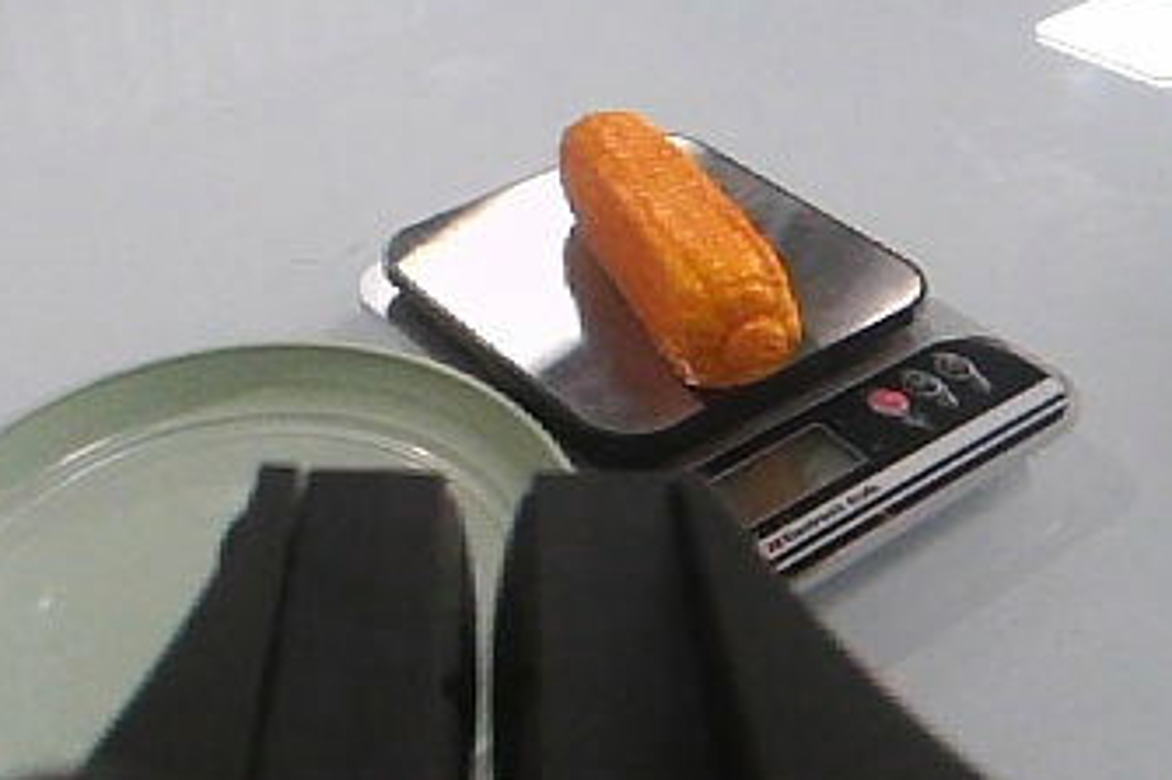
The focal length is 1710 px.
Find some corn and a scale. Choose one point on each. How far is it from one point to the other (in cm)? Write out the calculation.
Corn: pixel (669, 232), depth ≈ 50.9 cm
Scale: pixel (893, 407), depth ≈ 51.5 cm
Difference in the image plane ≈ 8.6 cm
Depth difference = 51.5 - 50.9 = 0.6 cm
Straight-line distance = √(difference in the image plane² + depth difference²) = √(8.6² + 0.6²) = 8.6 cm
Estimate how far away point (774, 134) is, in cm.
71.1
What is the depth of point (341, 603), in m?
0.095
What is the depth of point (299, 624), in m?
0.093
